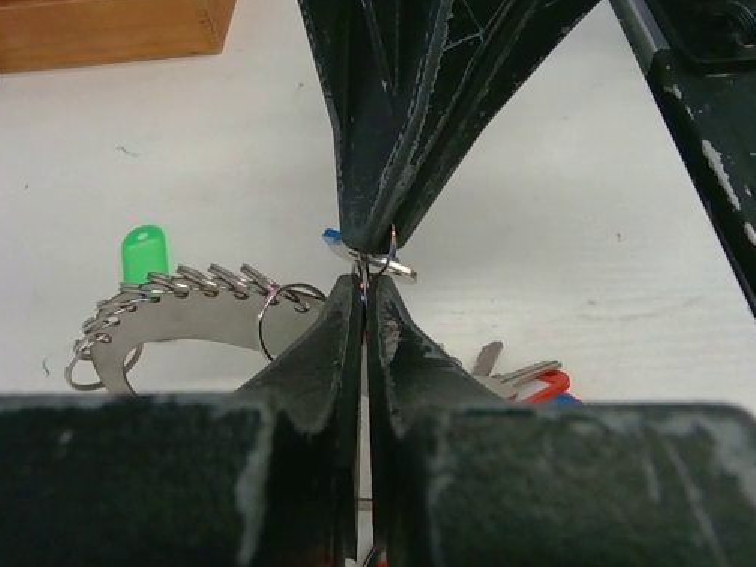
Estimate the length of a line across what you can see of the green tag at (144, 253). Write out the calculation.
True span ≈ 2.3 cm
Edge pixels: (121, 256), (167, 252)
Span in the image = √((167 - 121)² + (256 - 252)²) = 46 px
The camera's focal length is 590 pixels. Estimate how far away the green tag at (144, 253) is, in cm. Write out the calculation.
Depth = focal length × true span / span in the image = 590 × 2.3 / 46 = 29.5 cm
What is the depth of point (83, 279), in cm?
28.6
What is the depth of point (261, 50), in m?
0.395
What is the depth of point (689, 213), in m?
0.277
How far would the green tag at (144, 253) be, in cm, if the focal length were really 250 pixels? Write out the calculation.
Depth = focal length × true span / span in the image = 250 × 2.3 / 46 = 12.5 cm
